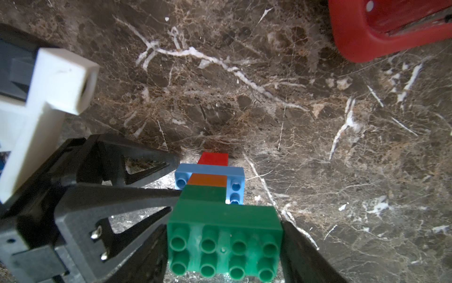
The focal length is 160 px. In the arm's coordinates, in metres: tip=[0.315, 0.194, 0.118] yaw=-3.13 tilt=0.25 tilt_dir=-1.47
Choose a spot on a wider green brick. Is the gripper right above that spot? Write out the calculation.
Wider green brick: at (224, 242)
Where the gripper would land: (226, 231)
Error right in the picture ≈ 0.000 m
Error up in the picture ≈ 0.001 m
Picture right, in the arm's axes = (cos(yaw), sin(yaw)) = (cos(-3.13), sin(-3.13)) = (-1.000, -0.012)
Picture up, in the arm's axes = (-sin(yaw), cos(yaw)) = (0.012, -1.000)
Move = error right × picture right + error up × picture up = 0.000 × (-1.000, -0.012) + 0.001 × (0.012, -1.000) = (0.000, -0.001) m
Target = tip + move = (0.315, 0.194) + (0.000, -0.001) = (0.315, 0.193) m
Length of the move = √(0.000² + (-0.001)²) = 0.001 m
Lined up (within 0.02 m)? 0.001 < 0.02, so yes
